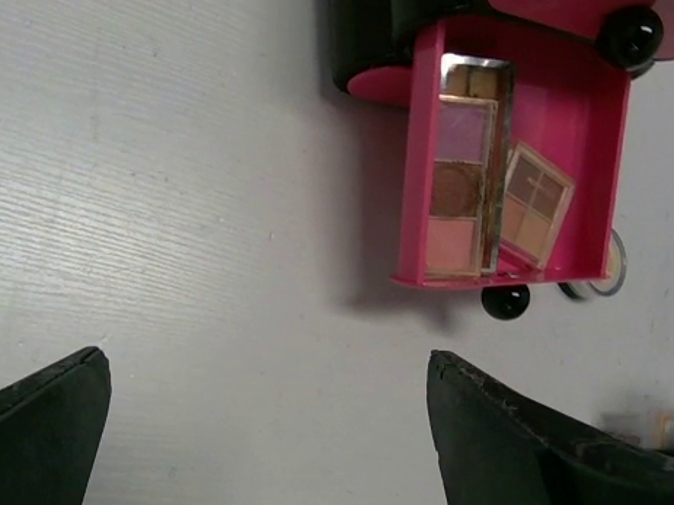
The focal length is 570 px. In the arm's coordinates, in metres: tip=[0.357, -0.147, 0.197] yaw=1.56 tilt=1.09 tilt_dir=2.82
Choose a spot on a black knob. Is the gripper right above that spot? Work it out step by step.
Black knob: at (505, 303)
Spot straight below the gripper: (103, 364)
Gap right in the image ≈ 0.236 m
Gap up in the image ≈ 0.041 m
Image right, in the arm's axes = (cos(yaw), sin(yaw)) = (cos(1.56), sin(1.56)) = (0.011, 1.000)
Image up, in the arm's axes = (-sin(yaw), cos(yaw)) = (-1.000, 0.011)
Move = gap right × image right + gap up × image up = 0.236 × (0.011, 1.000) + 0.041 × (-1.000, 0.011) = (-0.038, 0.236) m
Target = tip + move = (0.357, -0.147) + (-0.038, 0.236) = (0.319, 0.089) m
Distance to move = √((-0.038)² + 0.236²) = 0.239 m
Lined up (within 0.02 m)? 0.239 ≥ 0.02, so no
